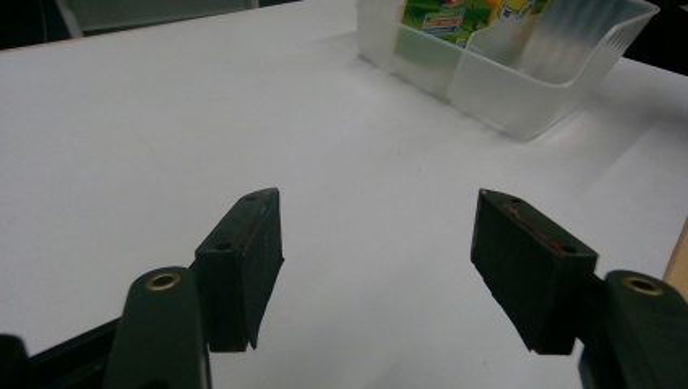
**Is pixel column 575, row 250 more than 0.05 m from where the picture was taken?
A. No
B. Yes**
B

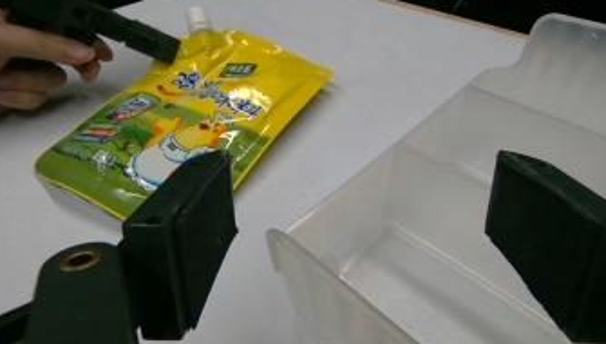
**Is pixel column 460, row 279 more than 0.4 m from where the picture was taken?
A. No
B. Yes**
A

